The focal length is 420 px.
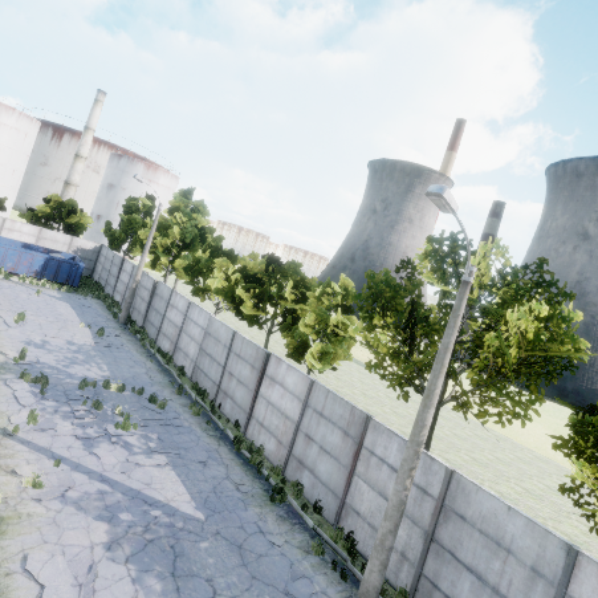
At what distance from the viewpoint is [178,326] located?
25.7m

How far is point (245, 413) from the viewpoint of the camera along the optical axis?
19.1 m

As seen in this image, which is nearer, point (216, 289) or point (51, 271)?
point (216, 289)

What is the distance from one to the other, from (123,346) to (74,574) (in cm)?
1693

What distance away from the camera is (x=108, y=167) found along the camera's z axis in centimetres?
7210

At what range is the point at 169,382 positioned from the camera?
21889 millimetres

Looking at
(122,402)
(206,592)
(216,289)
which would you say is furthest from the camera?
(216,289)

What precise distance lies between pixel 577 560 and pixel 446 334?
5.13 m

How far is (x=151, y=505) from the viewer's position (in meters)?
12.3

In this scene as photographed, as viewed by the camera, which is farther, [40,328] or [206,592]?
[40,328]

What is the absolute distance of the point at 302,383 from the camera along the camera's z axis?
16.8 meters

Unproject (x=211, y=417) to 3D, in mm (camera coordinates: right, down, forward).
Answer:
(-3985, 5169, 19443)

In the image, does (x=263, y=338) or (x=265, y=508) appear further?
(x=263, y=338)

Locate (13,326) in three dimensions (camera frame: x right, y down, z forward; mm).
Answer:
(-15014, 1405, 21684)

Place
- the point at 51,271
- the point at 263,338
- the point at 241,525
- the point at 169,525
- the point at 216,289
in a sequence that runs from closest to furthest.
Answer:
the point at 169,525 < the point at 241,525 < the point at 216,289 < the point at 51,271 < the point at 263,338

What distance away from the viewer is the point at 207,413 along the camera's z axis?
19861 millimetres

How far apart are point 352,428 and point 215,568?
5.78 metres

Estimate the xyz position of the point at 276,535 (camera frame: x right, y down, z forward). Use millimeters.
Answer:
(-718, 6750, 13118)

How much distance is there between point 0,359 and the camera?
17.6m

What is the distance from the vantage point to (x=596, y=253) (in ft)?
255

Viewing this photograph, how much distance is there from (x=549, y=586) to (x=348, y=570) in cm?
499

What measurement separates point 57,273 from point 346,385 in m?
25.6

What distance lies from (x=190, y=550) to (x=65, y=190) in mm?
68350
